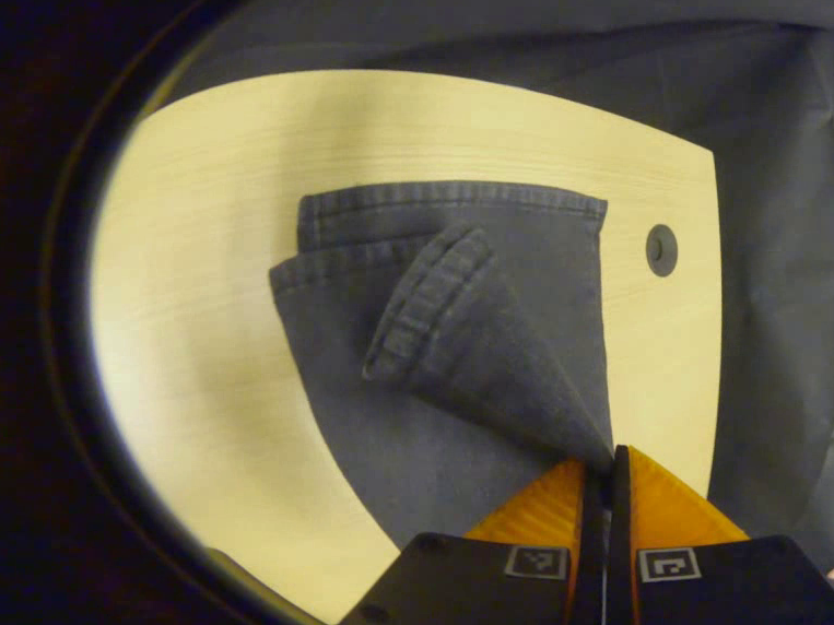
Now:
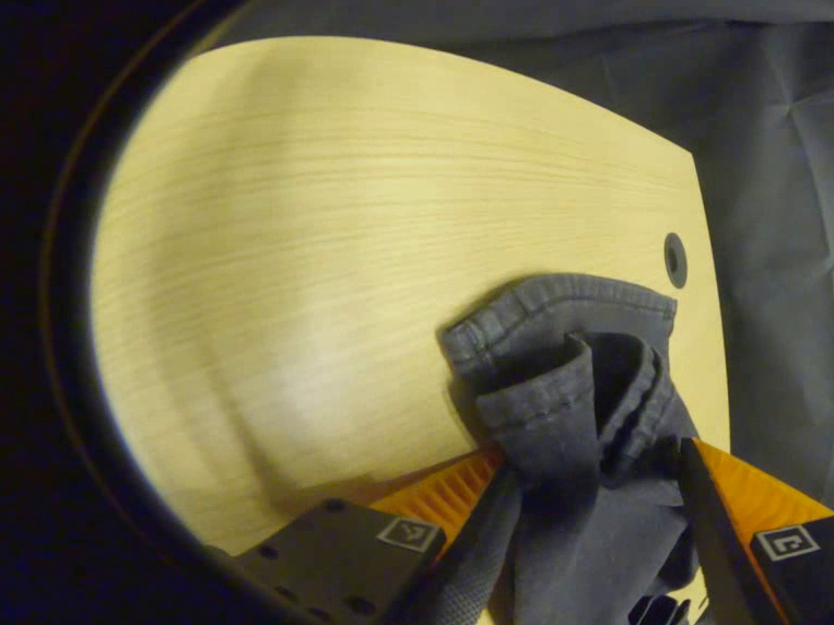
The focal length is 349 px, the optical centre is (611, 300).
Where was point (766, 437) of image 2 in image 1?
[759, 444]
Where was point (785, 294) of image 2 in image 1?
[800, 303]
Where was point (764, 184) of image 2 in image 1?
[797, 189]
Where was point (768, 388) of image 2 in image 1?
[768, 396]
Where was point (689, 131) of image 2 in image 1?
[731, 131]
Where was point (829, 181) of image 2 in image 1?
out of view
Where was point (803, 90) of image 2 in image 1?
out of view
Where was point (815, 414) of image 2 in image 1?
[810, 431]
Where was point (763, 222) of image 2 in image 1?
[790, 228]
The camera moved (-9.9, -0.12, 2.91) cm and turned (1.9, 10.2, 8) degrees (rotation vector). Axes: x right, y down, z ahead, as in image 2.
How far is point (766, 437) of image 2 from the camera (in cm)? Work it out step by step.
Match in image 1: (759, 444)
Lens distortion: too large to triangulate
Estimated depth ≈ 68.2 cm
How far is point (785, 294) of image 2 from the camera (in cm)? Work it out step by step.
Match in image 1: (800, 303)
Lens distortion: too large to triangulate
Estimated depth ≈ 66.7 cm
